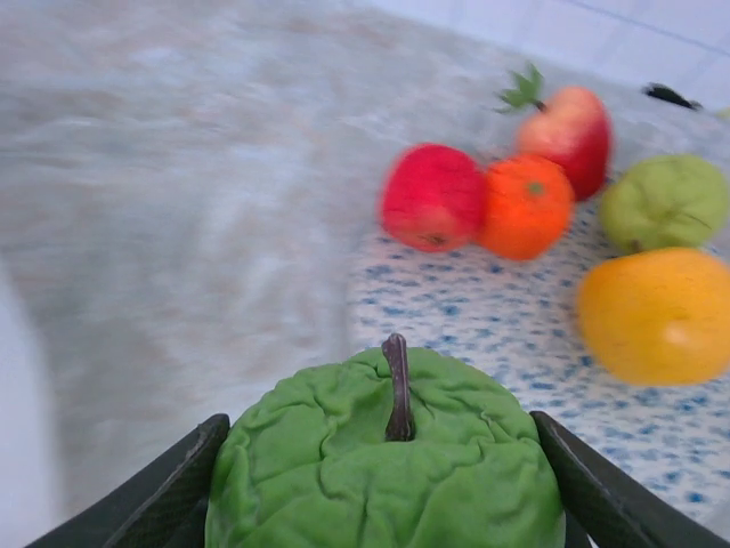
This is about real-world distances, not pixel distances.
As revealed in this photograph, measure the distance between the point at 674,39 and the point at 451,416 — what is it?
40.9 cm

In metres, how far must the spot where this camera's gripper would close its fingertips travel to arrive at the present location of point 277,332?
0.179

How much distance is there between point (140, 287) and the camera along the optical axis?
269mm

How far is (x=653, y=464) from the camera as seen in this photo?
247 millimetres

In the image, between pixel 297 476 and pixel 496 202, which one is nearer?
pixel 297 476

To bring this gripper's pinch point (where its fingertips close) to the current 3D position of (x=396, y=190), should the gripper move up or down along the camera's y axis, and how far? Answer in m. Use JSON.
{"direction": "up", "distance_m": 0.082}

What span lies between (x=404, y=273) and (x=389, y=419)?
0.655 ft

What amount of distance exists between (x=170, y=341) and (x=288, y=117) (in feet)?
0.590

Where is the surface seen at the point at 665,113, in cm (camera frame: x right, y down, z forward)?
(24.4, -13.3, 36.4)

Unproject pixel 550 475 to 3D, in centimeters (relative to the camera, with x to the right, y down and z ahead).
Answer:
(3.2, 3.5, 7.8)

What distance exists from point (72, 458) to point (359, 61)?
1.086ft

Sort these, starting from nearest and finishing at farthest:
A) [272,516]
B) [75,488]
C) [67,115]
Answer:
1. [272,516]
2. [75,488]
3. [67,115]

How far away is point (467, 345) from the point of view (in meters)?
0.266

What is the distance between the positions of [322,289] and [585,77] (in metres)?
0.297

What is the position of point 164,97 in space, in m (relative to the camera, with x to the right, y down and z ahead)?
(-0.151, -0.131, 0.327)

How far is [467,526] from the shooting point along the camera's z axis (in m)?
0.067

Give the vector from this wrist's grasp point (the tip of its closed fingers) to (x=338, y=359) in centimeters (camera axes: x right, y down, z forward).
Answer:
(-2.0, 1.5, 16.7)

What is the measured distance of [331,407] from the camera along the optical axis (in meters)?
0.085

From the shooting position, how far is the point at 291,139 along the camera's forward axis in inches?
12.65

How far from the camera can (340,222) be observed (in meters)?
0.298

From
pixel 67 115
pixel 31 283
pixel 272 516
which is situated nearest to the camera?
pixel 272 516

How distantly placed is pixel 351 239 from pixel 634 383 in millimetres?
185

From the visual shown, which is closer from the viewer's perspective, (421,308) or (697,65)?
(421,308)

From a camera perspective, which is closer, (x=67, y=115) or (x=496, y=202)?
(x=496, y=202)

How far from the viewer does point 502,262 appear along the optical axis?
29.0 centimetres

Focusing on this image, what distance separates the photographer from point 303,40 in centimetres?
36.2

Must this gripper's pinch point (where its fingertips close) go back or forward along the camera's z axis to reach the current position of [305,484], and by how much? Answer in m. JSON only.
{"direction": "back", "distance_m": 0.024}
